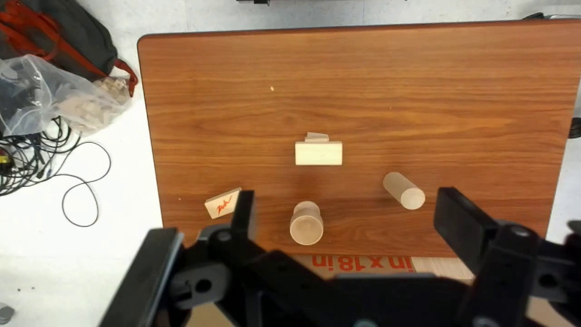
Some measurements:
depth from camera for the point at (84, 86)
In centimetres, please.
It's 109.7 centimetres away.
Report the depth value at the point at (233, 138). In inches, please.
Looks like 19.6 inches.
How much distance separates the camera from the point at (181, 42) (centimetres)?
It's 46.2 centimetres away.
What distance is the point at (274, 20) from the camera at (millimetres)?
Depth: 1139 millimetres.
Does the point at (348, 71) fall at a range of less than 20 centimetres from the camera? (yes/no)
no
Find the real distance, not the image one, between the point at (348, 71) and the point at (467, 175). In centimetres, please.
23.0 centimetres or so.
